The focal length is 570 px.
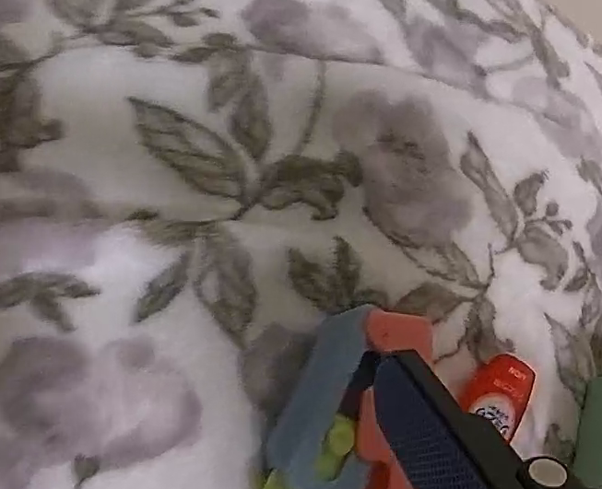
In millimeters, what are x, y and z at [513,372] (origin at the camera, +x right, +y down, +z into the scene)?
(89, 52, 219)

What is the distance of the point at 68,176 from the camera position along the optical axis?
0.186 metres

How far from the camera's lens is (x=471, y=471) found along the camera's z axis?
0.085m

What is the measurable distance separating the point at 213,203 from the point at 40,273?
2.65 inches

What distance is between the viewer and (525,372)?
22.0 centimetres

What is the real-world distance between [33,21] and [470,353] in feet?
0.751

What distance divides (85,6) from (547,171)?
24.2cm

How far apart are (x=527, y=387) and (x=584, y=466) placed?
0.067 metres

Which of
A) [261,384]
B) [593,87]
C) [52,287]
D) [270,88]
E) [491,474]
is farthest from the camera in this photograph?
[593,87]

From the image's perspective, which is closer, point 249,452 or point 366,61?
point 249,452

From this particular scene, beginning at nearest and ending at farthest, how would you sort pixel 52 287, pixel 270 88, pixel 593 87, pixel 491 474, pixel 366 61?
pixel 491 474
pixel 52 287
pixel 270 88
pixel 366 61
pixel 593 87

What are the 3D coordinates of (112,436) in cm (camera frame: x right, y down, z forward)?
(-5.8, 6.4, 17.0)

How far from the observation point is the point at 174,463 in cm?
17.5

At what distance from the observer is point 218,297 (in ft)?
0.641

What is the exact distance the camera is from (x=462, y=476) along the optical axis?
87 millimetres

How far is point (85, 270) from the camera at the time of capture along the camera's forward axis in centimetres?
18.0

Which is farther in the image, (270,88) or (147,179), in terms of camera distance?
(270,88)

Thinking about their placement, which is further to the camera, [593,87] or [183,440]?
[593,87]

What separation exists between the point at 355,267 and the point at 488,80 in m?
0.143

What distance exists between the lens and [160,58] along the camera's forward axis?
0.698ft

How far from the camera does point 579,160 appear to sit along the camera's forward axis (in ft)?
0.986

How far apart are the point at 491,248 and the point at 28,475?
0.210 metres

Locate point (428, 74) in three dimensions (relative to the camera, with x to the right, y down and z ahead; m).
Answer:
(0.066, -0.082, 0.269)
